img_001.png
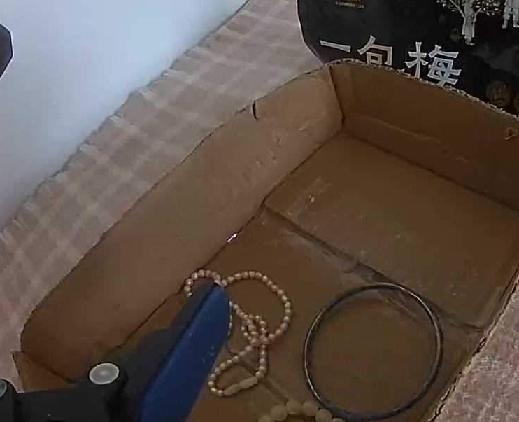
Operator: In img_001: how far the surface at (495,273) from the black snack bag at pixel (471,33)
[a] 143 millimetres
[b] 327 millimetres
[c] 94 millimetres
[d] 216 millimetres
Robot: [a]
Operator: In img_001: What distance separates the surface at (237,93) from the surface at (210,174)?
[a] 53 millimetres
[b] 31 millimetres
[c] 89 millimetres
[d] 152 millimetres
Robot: [d]
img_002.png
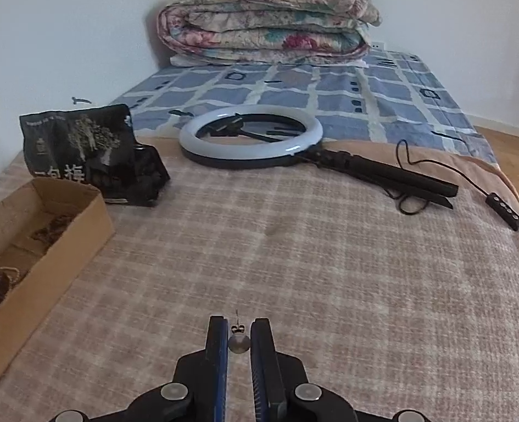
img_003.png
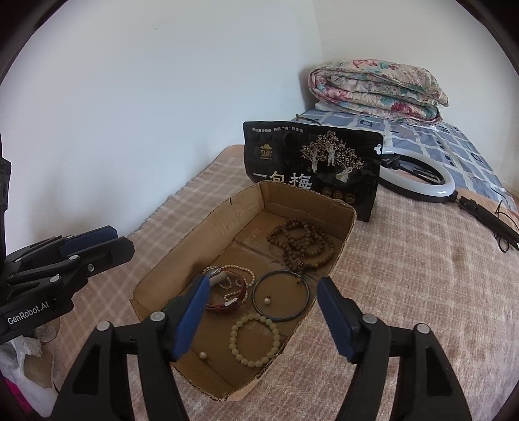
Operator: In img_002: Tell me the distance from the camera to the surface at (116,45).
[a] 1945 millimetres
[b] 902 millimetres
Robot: [b]
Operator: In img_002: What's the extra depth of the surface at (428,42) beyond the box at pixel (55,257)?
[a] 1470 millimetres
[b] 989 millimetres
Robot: [b]
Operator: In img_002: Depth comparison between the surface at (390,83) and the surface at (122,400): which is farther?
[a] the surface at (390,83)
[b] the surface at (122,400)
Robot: [a]
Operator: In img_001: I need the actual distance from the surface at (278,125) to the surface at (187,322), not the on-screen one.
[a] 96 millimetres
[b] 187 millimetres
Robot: [b]
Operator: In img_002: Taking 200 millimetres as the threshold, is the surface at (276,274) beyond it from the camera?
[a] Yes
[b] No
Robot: [a]
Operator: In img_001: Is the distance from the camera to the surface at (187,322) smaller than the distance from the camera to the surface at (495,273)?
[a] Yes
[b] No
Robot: [a]
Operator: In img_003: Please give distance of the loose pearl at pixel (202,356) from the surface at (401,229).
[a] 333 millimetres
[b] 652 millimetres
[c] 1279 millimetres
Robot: [a]
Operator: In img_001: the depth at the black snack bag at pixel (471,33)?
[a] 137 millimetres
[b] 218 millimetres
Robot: [b]
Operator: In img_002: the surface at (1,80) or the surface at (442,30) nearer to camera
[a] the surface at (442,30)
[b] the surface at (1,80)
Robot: [b]
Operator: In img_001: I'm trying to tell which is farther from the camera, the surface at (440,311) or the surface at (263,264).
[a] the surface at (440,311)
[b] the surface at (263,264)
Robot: [b]
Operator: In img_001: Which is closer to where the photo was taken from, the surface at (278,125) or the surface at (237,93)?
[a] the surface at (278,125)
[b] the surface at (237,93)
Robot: [a]
